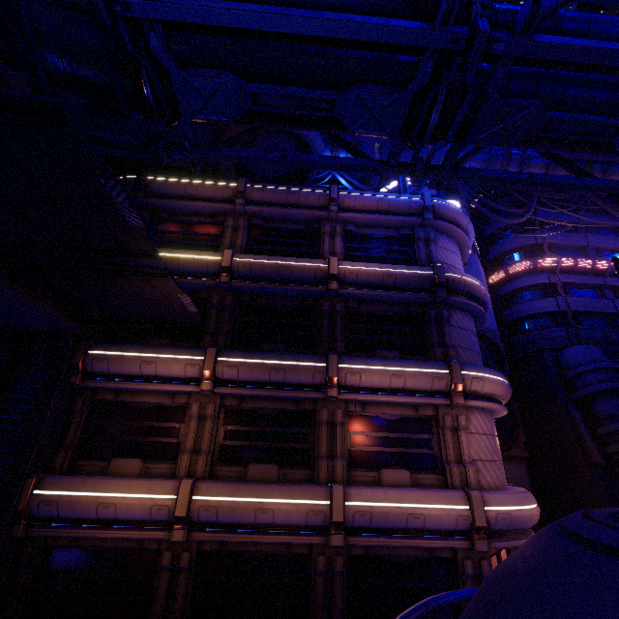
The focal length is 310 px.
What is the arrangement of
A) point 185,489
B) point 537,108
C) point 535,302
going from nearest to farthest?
point 537,108
point 185,489
point 535,302

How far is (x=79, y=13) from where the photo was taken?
446 centimetres

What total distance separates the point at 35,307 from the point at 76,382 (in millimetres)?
3393

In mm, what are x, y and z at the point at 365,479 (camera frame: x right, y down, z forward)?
(2096, 6397, 11664)

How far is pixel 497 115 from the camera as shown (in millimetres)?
5129

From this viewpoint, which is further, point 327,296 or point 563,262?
point 563,262

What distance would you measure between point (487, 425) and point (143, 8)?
16.1 metres

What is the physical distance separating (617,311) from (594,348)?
1334cm

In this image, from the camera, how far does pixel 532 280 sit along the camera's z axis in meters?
30.2

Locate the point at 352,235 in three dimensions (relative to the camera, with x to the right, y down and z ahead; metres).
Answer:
(2.34, -4.02, 16.80)

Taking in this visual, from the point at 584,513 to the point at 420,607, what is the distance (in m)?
2.50

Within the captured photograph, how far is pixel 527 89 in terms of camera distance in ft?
17.9

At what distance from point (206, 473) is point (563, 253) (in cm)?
3795

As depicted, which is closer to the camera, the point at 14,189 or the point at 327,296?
the point at 14,189

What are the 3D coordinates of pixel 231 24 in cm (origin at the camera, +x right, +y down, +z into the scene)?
(-104, -381, 414)

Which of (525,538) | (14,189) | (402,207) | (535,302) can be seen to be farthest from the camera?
(535,302)

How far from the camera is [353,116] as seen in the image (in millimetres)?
5238

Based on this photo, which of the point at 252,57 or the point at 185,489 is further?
the point at 185,489

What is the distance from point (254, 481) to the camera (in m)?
11.3

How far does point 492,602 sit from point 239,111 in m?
7.02

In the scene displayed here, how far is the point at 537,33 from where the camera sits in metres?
4.48

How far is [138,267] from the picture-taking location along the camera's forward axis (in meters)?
8.61

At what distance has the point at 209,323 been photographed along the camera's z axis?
13.7 meters
